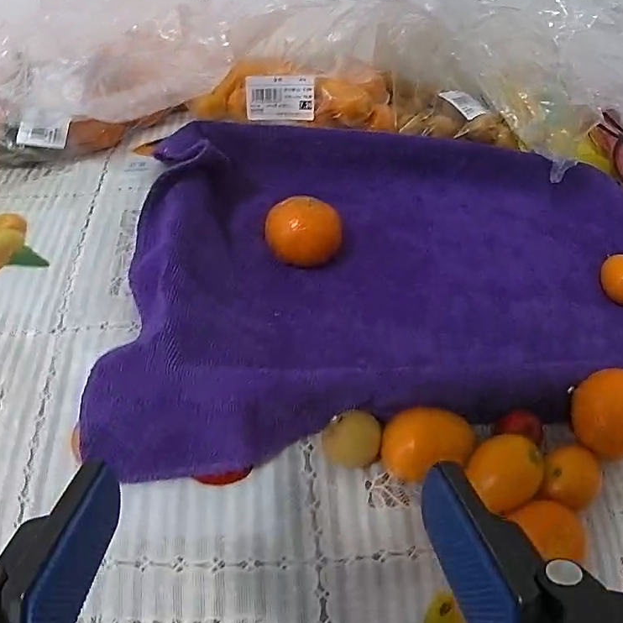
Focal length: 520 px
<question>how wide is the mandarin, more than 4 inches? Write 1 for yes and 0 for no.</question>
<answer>0</answer>
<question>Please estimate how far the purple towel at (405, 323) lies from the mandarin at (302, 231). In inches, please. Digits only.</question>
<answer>2.9</answer>
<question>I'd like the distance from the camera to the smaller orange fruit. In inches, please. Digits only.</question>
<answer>11.0</answer>
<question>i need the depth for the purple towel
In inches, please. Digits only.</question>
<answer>10.6</answer>
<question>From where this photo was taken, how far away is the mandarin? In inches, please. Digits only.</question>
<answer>10.7</answer>
